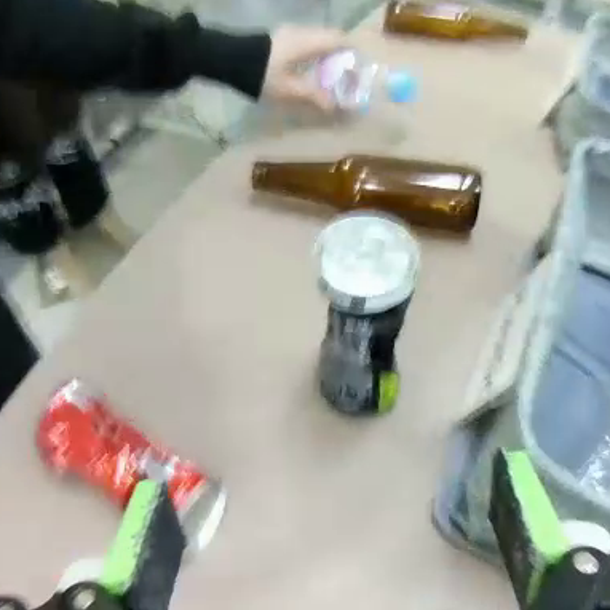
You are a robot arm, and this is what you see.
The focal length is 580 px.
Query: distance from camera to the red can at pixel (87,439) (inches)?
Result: 12.7
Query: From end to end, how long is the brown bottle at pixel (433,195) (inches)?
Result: 7.5
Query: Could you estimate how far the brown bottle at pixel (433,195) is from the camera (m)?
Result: 0.443
